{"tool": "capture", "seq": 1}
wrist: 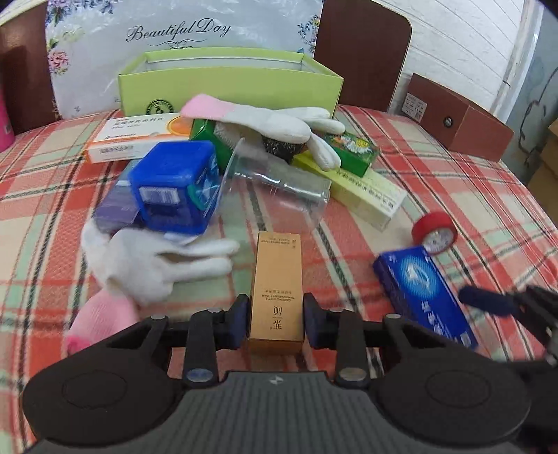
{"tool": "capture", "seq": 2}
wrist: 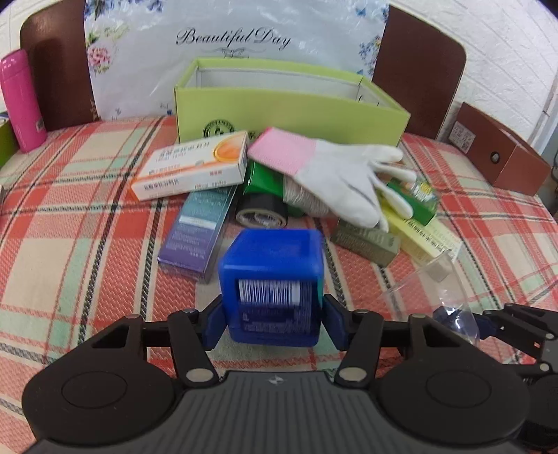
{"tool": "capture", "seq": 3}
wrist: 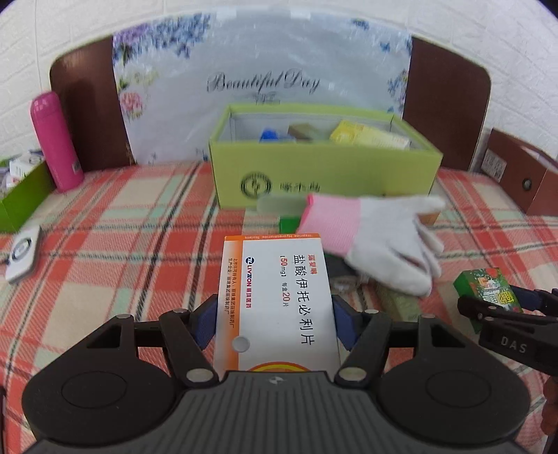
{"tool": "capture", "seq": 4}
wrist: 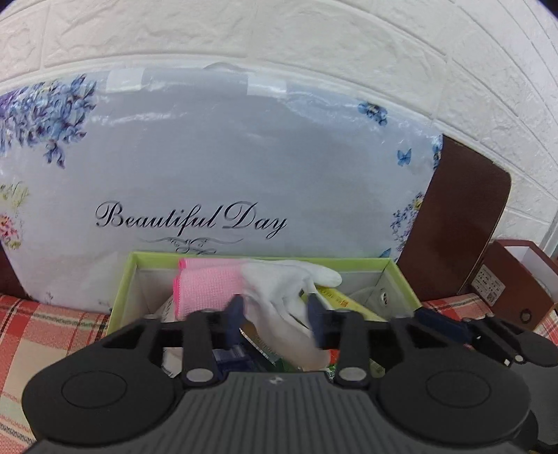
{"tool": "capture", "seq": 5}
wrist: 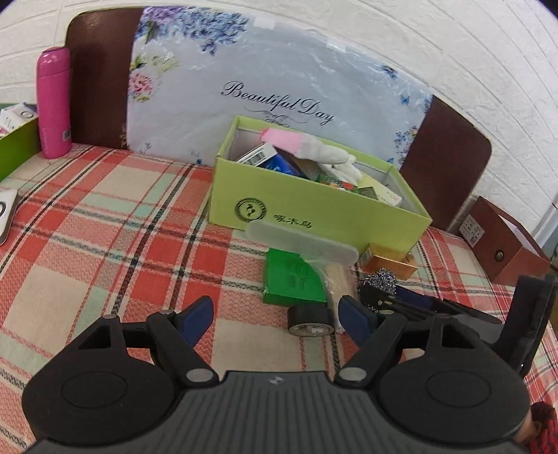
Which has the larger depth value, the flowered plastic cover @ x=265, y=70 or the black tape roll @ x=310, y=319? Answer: The flowered plastic cover is the farther one.
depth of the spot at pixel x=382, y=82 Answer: 32.6 centimetres, roughly.
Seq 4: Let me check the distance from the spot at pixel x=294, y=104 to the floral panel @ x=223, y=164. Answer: About 7.1 centimetres, straight-line.
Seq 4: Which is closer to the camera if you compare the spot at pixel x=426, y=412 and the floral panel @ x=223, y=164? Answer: Looks like the spot at pixel x=426, y=412.
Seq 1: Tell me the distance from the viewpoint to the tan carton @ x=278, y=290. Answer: About 14.1 centimetres.
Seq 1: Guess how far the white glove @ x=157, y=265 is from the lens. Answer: It's 14.6 centimetres away.
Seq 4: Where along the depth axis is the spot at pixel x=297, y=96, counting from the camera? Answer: 17.4 centimetres, roughly.
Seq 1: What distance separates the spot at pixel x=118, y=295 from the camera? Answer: Maybe 13.4 centimetres.
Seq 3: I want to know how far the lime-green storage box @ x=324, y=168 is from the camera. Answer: Depth: 27.7 centimetres.
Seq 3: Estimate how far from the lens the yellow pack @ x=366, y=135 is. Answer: The depth is 34.4 centimetres.
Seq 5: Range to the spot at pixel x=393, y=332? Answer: About 8.1 centimetres from the camera.
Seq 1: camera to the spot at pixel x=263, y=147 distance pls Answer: About 23.9 centimetres from the camera.
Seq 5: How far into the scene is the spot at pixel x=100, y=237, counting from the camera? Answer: 23.7 centimetres or so.
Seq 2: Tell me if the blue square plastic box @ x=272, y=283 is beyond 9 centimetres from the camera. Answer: Yes
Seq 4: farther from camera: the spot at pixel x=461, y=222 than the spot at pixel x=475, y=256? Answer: No
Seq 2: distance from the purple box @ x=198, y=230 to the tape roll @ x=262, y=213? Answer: The distance is about 5.8 centimetres.
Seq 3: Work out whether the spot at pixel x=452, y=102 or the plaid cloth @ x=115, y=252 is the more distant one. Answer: The spot at pixel x=452, y=102 is the more distant one.
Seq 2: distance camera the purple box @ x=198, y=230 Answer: Around 19.7 centimetres.
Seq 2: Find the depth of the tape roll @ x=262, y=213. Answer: Estimated at 22.5 centimetres.
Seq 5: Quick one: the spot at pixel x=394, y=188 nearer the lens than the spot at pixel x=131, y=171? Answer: No
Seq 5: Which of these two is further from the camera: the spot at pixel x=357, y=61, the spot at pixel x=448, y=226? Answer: The more distant is the spot at pixel x=448, y=226.
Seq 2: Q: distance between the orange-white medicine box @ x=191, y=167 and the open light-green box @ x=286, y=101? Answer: 12.3 centimetres
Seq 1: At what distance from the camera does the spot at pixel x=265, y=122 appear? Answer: Somewhere near 19.7 centimetres.
